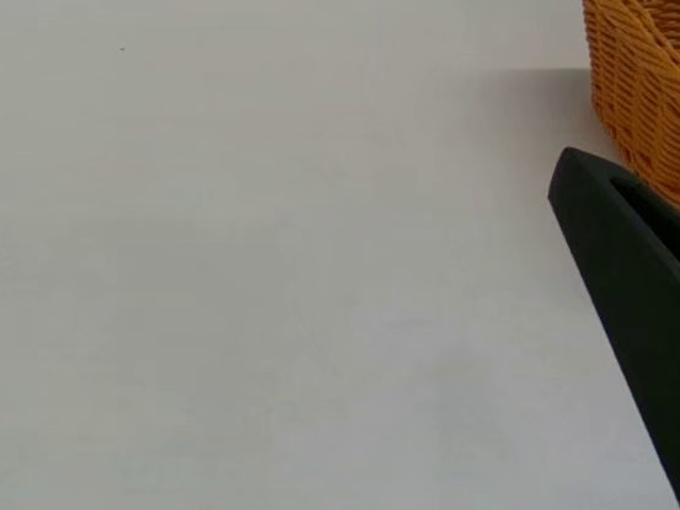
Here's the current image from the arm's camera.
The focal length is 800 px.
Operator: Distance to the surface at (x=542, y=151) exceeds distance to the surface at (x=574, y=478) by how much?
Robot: approximately 5.7 inches
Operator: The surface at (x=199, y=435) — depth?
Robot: approximately 12.3 inches
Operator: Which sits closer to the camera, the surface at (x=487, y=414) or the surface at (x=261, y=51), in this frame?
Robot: the surface at (x=487, y=414)
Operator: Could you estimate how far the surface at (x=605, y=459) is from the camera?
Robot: approximately 13.0 inches
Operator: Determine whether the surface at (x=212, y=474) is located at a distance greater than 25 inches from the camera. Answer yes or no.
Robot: no
